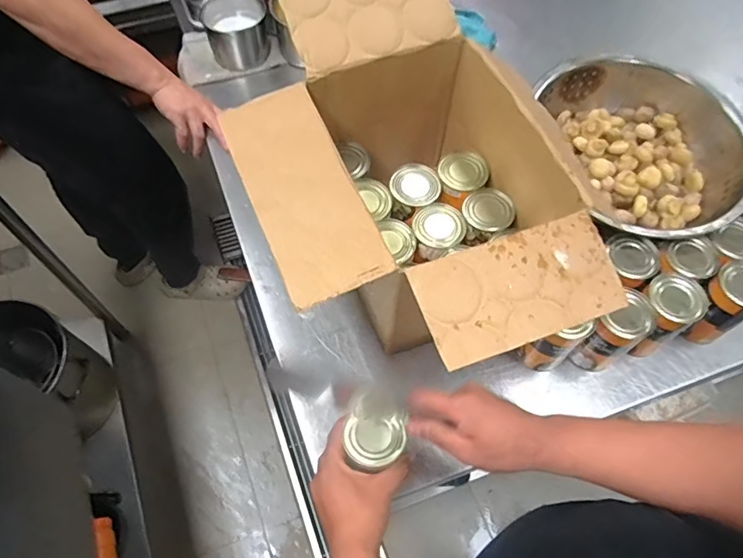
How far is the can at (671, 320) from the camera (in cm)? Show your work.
Edge pixels: (628, 352), (709, 301)
True size ≈ 12.9 cm
Size in pixels = √((709 − 628)² + (352 − 301)²) = 96 px
Focal length ≈ 500 px
Distance = focal length × true size ÷ size in pixels = 500 × 12.9 ÷ 96 = 67.2 cm
